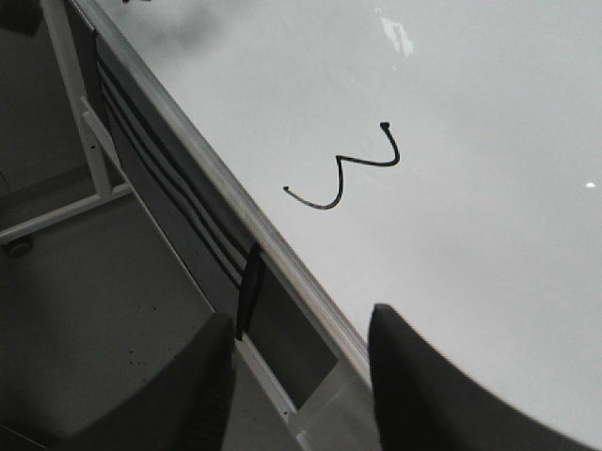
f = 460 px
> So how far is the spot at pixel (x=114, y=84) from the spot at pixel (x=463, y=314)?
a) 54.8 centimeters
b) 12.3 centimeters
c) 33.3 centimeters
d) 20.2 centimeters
a
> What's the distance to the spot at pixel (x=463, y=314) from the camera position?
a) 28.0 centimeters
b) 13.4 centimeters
a
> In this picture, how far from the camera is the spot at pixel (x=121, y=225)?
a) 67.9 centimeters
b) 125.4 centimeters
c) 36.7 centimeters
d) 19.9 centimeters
b
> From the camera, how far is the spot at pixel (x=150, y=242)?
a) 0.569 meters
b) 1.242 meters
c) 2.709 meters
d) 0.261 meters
b
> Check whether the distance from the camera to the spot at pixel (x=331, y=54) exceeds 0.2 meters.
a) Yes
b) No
a
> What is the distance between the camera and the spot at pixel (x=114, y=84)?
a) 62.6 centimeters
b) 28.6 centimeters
a
